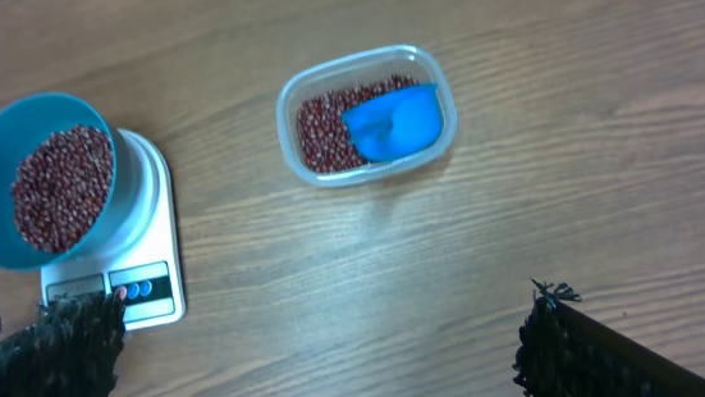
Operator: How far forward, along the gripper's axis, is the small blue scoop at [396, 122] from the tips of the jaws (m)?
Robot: 0.255
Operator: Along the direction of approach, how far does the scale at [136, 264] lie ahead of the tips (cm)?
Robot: 27.6
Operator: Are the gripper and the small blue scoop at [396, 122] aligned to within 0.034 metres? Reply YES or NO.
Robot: NO
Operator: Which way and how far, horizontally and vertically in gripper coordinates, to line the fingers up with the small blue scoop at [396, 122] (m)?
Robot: 0.054 right, 0.040 down
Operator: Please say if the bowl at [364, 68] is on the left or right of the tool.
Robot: right
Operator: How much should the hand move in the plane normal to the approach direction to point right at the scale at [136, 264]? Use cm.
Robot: 20.2 left, 20.3 down
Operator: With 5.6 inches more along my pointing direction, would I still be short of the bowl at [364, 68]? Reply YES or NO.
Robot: YES
